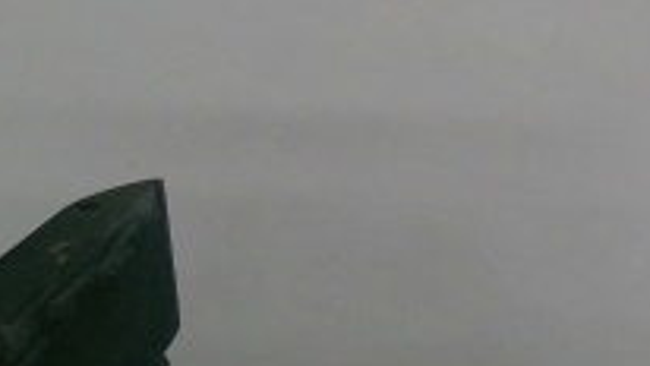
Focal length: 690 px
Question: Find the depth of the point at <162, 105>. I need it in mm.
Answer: 160 mm

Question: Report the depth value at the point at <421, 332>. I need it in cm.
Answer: 12.8 cm

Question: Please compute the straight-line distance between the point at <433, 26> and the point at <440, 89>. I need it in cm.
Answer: 2.4 cm

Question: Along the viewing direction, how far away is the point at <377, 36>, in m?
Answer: 0.179 m

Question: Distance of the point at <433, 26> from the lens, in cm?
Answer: 18.4 cm

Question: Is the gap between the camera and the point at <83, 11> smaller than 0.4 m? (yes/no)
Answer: Yes

